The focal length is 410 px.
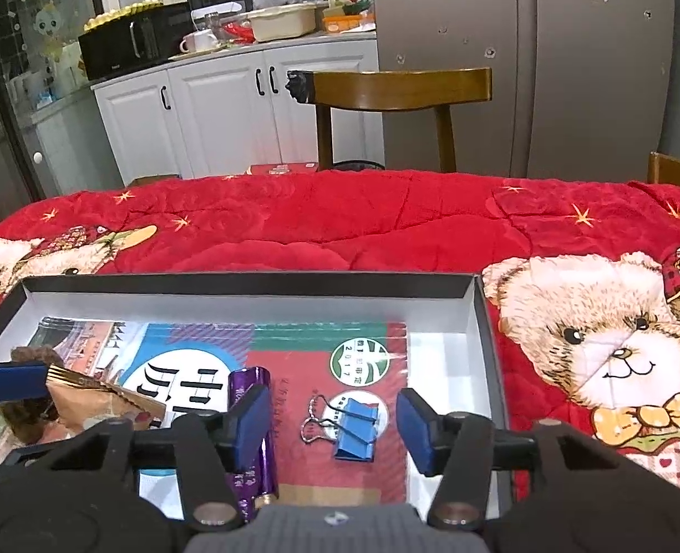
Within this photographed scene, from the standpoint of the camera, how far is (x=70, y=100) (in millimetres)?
1588

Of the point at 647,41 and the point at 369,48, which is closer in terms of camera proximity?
the point at 647,41

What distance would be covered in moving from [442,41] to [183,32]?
1249mm

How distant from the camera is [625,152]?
40.55 inches

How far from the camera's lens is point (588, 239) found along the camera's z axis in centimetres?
27.1

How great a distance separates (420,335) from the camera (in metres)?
0.21

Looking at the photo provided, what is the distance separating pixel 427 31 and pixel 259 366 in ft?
3.56

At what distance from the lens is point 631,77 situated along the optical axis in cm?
88.4

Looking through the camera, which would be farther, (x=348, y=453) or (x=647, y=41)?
(x=647, y=41)

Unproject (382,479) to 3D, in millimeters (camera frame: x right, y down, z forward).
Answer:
(18, 84, 155)

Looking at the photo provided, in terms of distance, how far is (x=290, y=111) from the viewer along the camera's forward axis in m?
1.54

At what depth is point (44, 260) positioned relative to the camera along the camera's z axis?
34.7 centimetres

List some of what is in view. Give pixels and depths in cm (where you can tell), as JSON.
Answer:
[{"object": "blue binder clip", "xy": [356, 428], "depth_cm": 17.5}, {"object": "purple stick pack", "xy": [250, 377]}, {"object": "red teddy-bear blanket", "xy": [397, 220], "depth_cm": 32.1}]

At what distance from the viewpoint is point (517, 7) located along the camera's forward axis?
2.835 feet

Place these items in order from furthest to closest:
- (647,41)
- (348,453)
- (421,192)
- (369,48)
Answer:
(369,48), (647,41), (421,192), (348,453)

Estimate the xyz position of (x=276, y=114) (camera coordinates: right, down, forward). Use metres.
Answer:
(-0.252, -0.648, 1.554)

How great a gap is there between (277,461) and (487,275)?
0.563 ft

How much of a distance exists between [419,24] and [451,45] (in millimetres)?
104
